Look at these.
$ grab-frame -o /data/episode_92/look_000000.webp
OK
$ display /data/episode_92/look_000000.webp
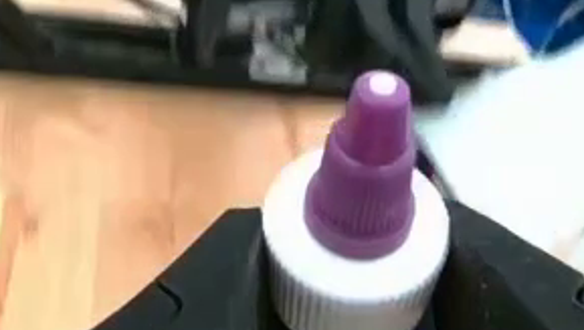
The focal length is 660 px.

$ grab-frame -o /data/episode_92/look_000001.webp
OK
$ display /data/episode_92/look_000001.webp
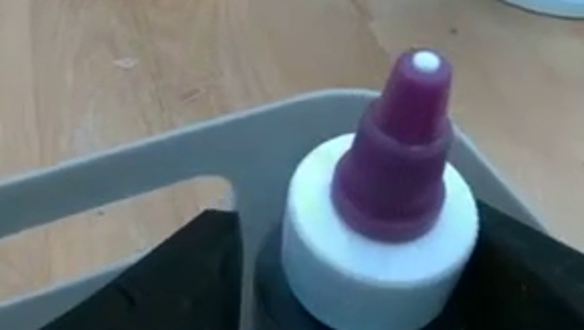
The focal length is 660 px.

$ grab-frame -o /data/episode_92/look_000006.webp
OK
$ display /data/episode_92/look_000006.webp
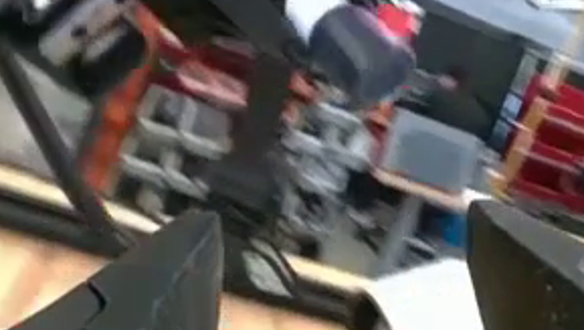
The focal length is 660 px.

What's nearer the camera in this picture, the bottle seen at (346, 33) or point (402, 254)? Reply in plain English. The bottle seen at (346, 33) is closest.
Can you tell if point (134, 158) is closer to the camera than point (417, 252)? Yes
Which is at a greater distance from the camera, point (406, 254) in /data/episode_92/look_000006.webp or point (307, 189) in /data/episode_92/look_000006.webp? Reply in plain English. Point (406, 254) in /data/episode_92/look_000006.webp, by depth.
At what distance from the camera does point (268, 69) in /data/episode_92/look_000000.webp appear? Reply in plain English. The camera is 540 mm from point (268, 69) in /data/episode_92/look_000000.webp.
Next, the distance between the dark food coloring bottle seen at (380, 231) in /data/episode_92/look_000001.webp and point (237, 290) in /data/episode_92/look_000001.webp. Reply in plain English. About 26 mm, straight-line.
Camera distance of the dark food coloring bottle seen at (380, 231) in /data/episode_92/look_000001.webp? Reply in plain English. About 84 mm.
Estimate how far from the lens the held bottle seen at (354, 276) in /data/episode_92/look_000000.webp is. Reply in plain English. 87 mm or so.
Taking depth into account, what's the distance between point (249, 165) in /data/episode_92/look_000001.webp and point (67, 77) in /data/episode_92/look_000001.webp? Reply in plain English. I'd say 139 mm.
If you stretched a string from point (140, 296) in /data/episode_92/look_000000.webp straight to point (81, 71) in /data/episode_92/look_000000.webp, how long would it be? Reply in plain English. Best guess: 463 mm.
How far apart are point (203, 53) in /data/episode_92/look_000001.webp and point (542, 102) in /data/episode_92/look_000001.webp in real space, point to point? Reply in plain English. Roughly 138 mm in a straight line.
